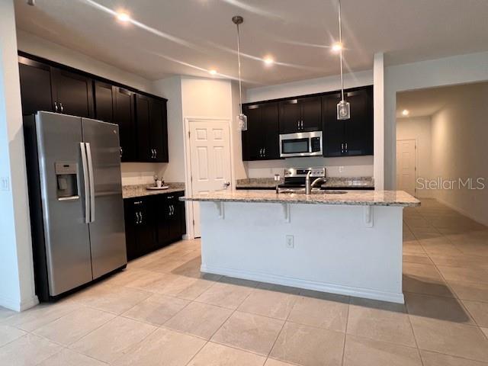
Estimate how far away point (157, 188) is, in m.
4.451
